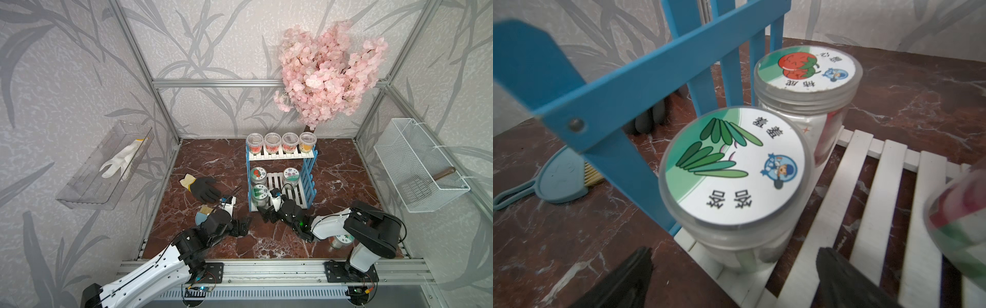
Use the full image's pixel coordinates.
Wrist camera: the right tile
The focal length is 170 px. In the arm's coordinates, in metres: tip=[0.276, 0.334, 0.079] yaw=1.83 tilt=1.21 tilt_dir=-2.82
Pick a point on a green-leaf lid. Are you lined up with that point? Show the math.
Green-leaf lid: at (733, 165)
Where the gripper would land if it went straight down: (734, 253)
Error right in the image ≈ 0.004 m
Error up in the image ≈ 0.030 m
Image right, in the arm's axes = (cos(yaw), sin(yaw)) = (cos(1.83), sin(1.83)) = (-0.256, 0.967)
Image up, in the arm's axes = (-sin(yaw), cos(yaw)) = (-0.967, -0.256)
Move = error right × image right + error up × image up = 0.004 × (-0.256, 0.967) + 0.030 × (-0.967, -0.256) = (-0.030, -0.004) m
Target = tip + move = (0.276, 0.334) + (-0.030, -0.004) = (0.246, 0.330) m
Distance to move = √((-0.030)² + (-0.004)²) = 0.030 m
Lined up (within 0.02 m)? 0.030 ≥ 0.02, so no
